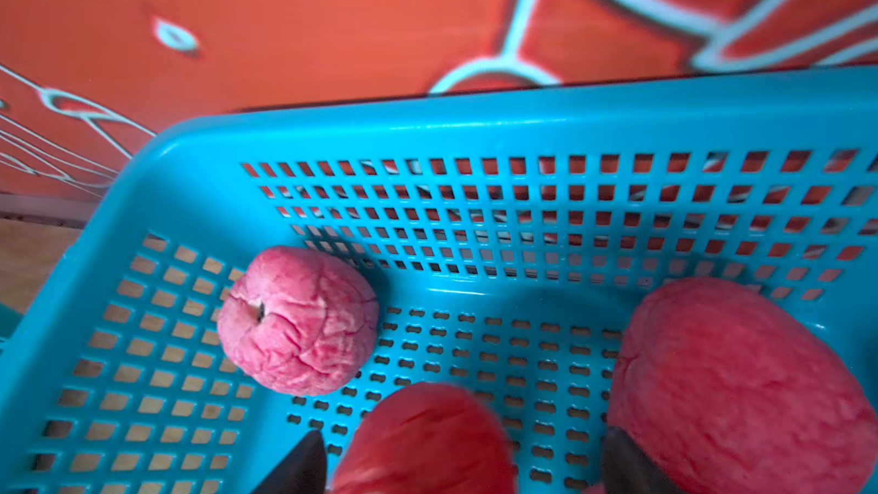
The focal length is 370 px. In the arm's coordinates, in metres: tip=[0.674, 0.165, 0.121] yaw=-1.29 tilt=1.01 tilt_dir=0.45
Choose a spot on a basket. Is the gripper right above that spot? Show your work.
Basket: pixel (515, 212)
Where the gripper would land: (476, 450)
Gap right in the picture ≈ 0.013 m
Gap up in the picture ≈ 0.083 m
Picture right, in the arm's axes = (cos(yaw), sin(yaw)) = (cos(-1.29), sin(-1.29)) = (0.277, -0.961)
Picture up, in the arm's axes = (-sin(yaw), cos(yaw)) = (0.961, 0.277)
Move = gap right × picture right + gap up × picture up = 0.013 × (0.277, -0.961) + 0.083 × (0.961, 0.277) = (0.083, 0.010) m
Target = tip + move = (0.674, 0.165) + (0.083, 0.010) = (0.757, 0.175) m
Length of the move = √(0.083² + 0.010²) = 0.084 m
Lined up (within 0.02 m)? 0.084 ≥ 0.02, so no
